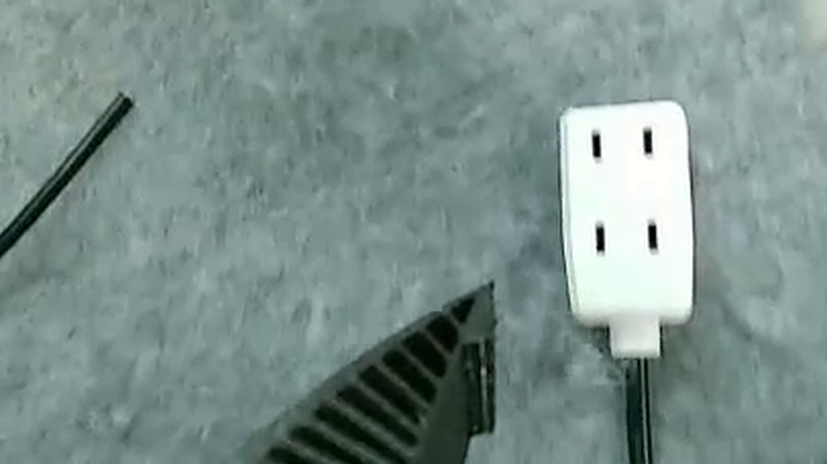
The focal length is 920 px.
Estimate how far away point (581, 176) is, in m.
0.213
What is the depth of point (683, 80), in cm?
23.7
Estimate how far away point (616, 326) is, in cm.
21.0
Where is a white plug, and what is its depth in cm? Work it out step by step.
Location: (628, 202)
Edges: (621, 104), (635, 358)
Apparent size = sqrt((635 - 621)^2 + (358 - 104)^2) = 254 px
True size: about 5.9 cm
Distance from the camera = focal length * true size / apparent size = 920 * 5.9 / 254 = 21.4 cm
